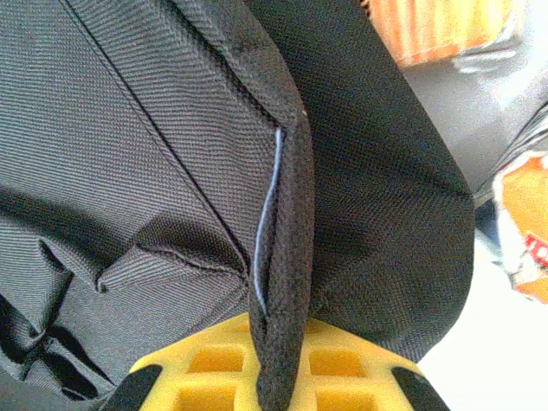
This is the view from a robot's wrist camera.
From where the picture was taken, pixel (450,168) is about 0.101 m away.
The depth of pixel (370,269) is 0.096 m.
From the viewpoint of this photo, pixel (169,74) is 0.093 m away.
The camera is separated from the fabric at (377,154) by 0.100 m.
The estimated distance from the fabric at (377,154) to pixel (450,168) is 0.023 m.
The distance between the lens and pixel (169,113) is 0.098 m.
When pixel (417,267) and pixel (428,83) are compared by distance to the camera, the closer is pixel (417,267).
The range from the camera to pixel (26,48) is 0.111 m.
